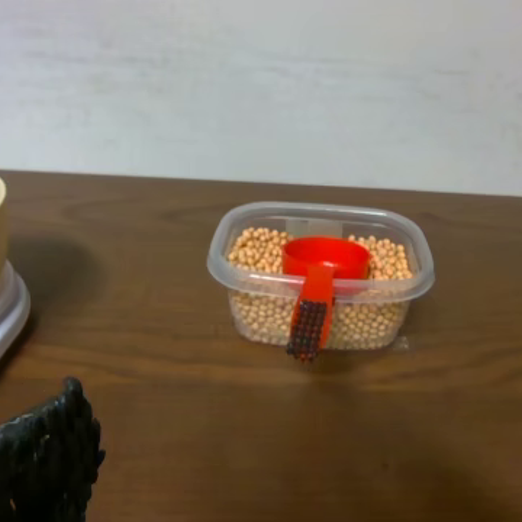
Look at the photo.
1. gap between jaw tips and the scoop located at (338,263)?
Approximately 254 mm.
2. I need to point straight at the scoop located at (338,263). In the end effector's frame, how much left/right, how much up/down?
13 mm to the right, 76 mm down.
